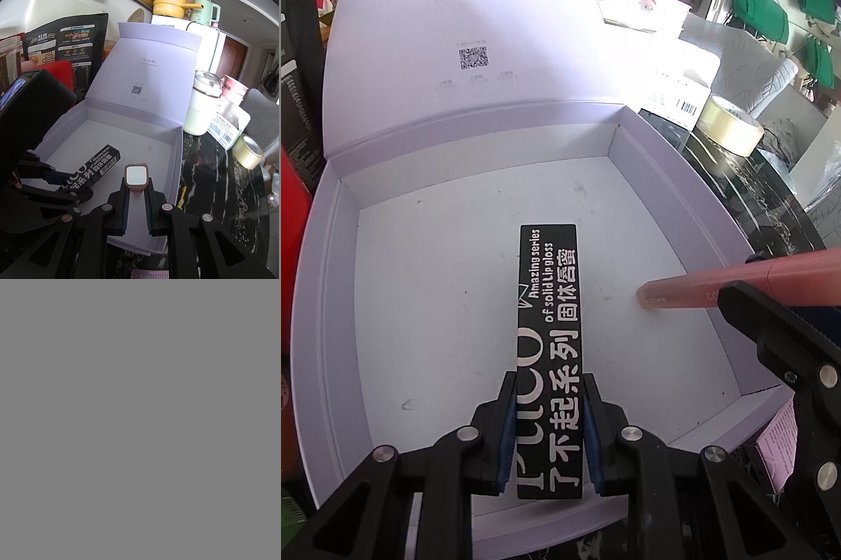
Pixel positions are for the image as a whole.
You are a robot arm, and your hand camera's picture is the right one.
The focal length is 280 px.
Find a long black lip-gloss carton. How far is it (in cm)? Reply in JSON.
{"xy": [550, 328], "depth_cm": 10.8}
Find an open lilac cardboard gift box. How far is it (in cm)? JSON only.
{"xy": [320, 292], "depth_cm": 10.6}
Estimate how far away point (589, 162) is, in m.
0.207
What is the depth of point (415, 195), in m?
0.179
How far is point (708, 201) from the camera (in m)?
0.135
